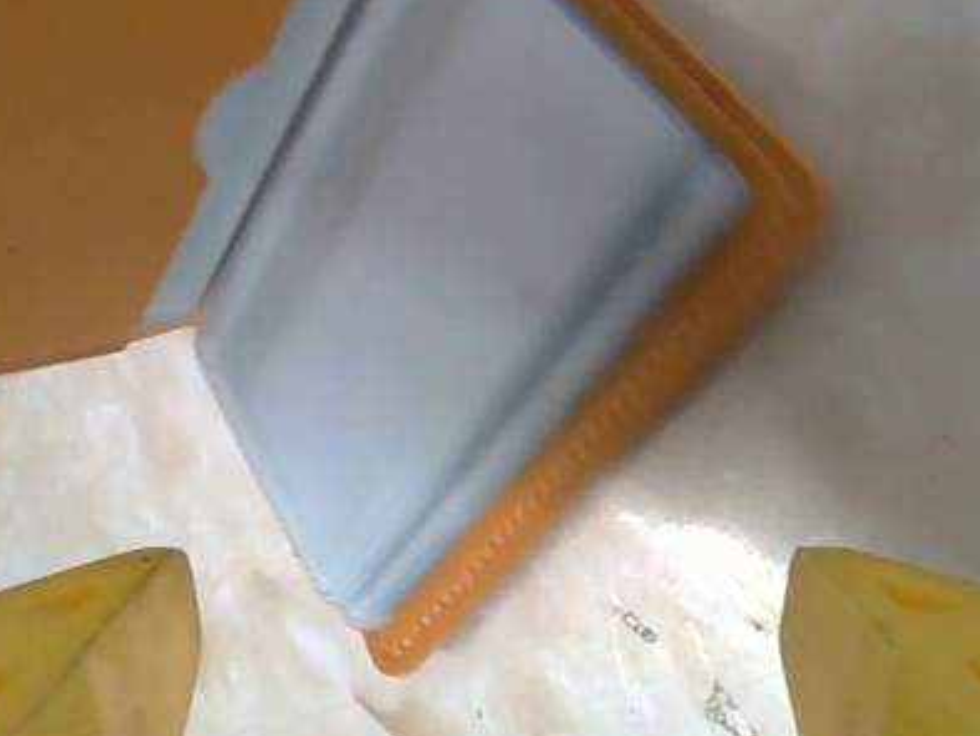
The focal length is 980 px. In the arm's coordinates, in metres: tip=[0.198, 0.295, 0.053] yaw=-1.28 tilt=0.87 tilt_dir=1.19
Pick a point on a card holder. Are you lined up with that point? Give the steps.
Card holder: at (212, 48)
Spot straight below the gripper: (718, 512)
Offset right in the image ≈ -0.059 m
Offset up in the image ≈ 0.064 m
Image right, in the arm's axes = (cos(yaw), sin(yaw)) = (cos(-1.28), sin(-1.28)) = (0.287, -0.958)
Image up, in the arm's axes = (-sin(yaw), cos(yaw)) = (0.958, 0.287)
Move = offset right × image right + offset up × image up = -0.059 × (0.287, -0.958) + 0.064 × (0.958, 0.287) = (0.044, 0.075) m
New position = tip + move = (0.198, 0.295) + (0.044, 0.075) = (0.242, 0.370) m
Distance to move = √(0.044² + 0.075²) = 0.087 m
Lined up (within 0.02 m)? 0.087 ≥ 0.02, so no
